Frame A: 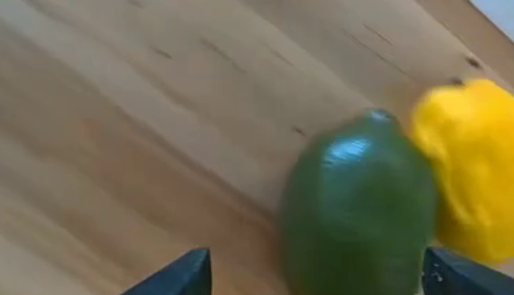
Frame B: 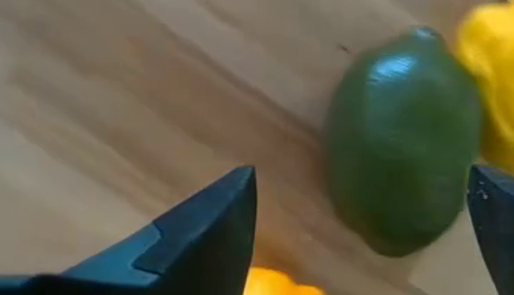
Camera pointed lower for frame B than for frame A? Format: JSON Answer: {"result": "yes"}
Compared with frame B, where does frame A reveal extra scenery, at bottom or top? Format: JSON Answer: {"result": "top"}
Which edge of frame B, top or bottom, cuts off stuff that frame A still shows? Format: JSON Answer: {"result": "top"}
